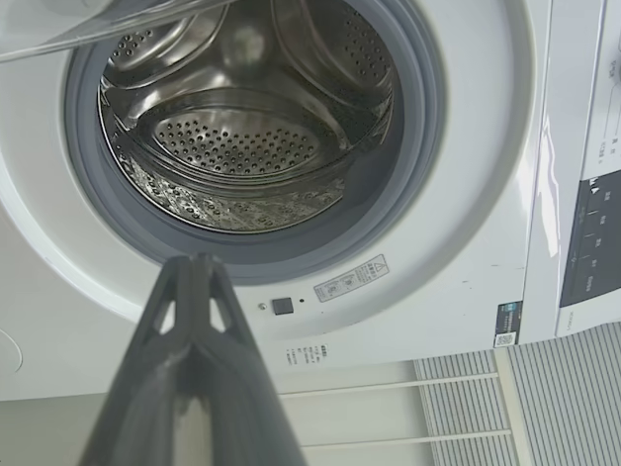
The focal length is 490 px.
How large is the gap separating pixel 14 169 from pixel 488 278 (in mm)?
493

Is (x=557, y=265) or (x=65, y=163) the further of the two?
(x=557, y=265)

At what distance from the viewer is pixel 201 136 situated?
49.7cm

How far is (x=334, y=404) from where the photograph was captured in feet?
6.082

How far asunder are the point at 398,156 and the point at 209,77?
0.195m

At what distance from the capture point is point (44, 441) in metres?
0.784

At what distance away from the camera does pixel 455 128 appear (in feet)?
1.531

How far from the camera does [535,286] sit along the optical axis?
55.2 centimetres

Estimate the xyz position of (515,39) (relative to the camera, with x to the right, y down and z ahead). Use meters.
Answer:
(0.158, -0.153, 0.423)

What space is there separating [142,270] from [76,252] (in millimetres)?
76

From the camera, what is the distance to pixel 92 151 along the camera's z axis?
17.56 inches

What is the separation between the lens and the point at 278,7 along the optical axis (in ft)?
1.410

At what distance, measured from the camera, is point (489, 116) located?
0.460 metres

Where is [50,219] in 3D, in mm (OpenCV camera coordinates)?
(-274, -16, 477)

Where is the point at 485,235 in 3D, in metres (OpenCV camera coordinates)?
(0.162, 0.003, 0.509)

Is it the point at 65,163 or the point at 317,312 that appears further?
the point at 317,312

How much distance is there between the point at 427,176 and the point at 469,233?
72 millimetres

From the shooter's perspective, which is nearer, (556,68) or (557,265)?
(556,68)

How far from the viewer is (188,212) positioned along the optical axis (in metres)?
0.536

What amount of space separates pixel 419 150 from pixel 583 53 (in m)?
0.140

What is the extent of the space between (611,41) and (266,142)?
294mm
